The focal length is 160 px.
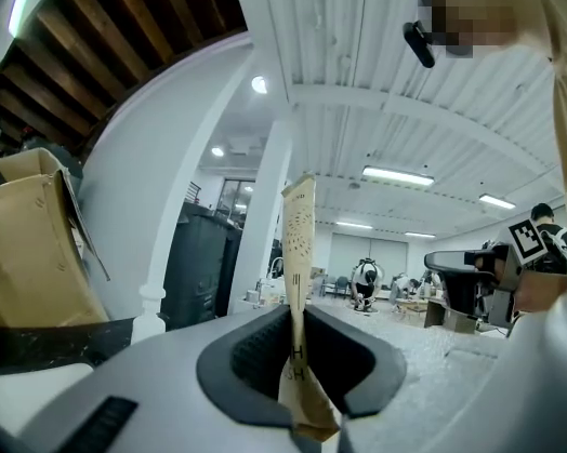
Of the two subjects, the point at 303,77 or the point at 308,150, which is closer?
the point at 303,77

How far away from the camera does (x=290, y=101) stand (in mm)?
1498

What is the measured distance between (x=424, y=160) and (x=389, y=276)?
4.035m

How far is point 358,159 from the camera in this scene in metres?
2.549

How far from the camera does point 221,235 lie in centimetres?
125.4

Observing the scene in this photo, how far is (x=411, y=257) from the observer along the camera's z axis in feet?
15.084

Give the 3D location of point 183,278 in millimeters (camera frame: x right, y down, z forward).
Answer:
(-603, 311, 891)

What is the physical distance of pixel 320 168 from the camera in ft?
10.224

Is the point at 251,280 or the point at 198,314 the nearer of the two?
the point at 198,314

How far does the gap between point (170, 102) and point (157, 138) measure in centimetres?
39.5

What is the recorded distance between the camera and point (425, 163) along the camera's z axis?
82.14 inches

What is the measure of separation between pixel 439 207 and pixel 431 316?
2.726 m

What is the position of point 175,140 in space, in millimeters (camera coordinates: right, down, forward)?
(-601, -470, 761)

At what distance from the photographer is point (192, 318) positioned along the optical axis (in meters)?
0.914

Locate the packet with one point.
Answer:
[297,257]

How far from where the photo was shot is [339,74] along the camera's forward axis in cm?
125.4

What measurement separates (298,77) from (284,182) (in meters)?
1.216

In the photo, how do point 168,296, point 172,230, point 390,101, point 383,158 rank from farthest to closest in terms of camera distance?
point 383,158
point 390,101
point 168,296
point 172,230
